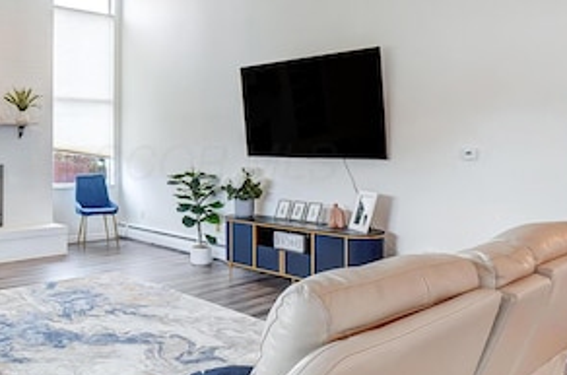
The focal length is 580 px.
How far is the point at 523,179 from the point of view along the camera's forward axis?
4372 millimetres

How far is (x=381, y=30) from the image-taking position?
5.09m

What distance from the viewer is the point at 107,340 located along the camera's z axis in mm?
3843

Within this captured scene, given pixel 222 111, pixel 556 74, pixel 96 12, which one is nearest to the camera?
pixel 556 74

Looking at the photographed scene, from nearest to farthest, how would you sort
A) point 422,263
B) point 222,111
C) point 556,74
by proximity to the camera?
1. point 422,263
2. point 556,74
3. point 222,111

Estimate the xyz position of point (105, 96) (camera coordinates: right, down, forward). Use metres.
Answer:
(-2.52, -1.29, 7.88)

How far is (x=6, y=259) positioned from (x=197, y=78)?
118 inches

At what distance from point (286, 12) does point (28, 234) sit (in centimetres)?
375

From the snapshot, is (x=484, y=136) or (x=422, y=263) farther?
(x=484, y=136)

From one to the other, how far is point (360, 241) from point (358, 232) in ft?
0.58

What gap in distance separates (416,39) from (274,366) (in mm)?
4032

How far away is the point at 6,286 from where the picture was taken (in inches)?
201

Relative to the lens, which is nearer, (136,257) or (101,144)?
(136,257)

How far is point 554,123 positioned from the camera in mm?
4209

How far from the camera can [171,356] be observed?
3.67 m

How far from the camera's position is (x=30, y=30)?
654 centimetres

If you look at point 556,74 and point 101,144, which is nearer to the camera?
point 556,74

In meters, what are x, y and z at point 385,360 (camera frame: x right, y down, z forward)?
(0.22, 0.38, 1.34)

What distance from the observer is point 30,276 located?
5.50m

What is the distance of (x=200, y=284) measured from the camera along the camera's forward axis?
18.1ft

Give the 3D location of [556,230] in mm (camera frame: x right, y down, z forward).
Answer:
(1067, 164, 2475)

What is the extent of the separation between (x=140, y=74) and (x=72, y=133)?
1238 mm

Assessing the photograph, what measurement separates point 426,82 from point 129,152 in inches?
175
